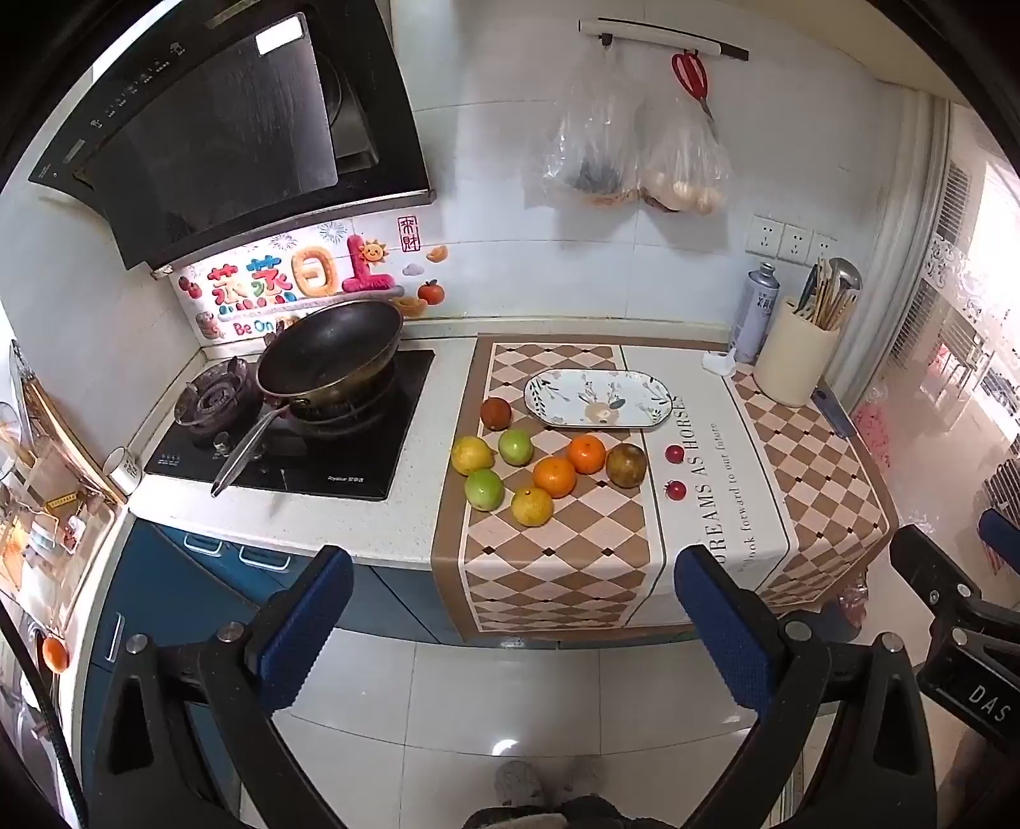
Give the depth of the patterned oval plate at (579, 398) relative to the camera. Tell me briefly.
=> Looks like 29.2 inches.
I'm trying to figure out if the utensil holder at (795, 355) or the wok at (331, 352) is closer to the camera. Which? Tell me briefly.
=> The nearer one is the utensil holder.
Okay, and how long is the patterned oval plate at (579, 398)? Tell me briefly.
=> It's about 11.2 inches long.
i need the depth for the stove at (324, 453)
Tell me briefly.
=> Close to 26.5 inches.
